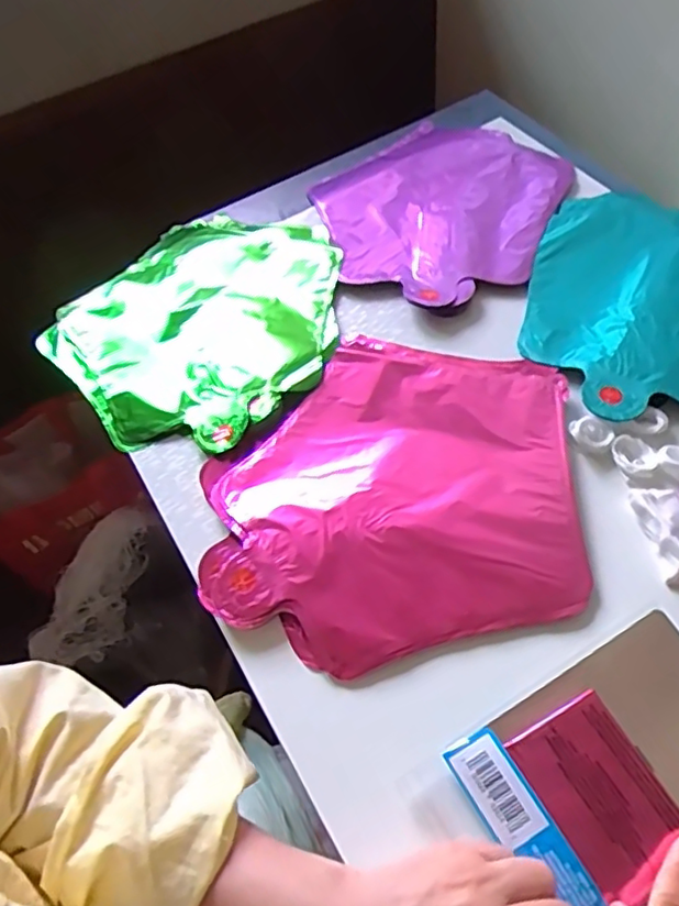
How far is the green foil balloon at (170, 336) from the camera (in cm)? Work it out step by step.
Endpoints: (100, 421), (341, 248)
True span ≈ 25.0 cm
Span in pixels = sqrt((341 - 100)^2 + (421 - 248)^2) = 297 px
Focal length ≈ 660 px
Depth = focal length * true span / span in pixels = 660 * 25.0 / 297 = 55.6 cm
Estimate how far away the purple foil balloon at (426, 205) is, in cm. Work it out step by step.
Endpoints: (310, 194), (568, 194)
True span ≈ 23.9 cm
Span in pixels = 568 - 310 = 258 px
Depth = focal length * true span / span in pixels = 660 * 23.9 / 258 = 61.1 cm
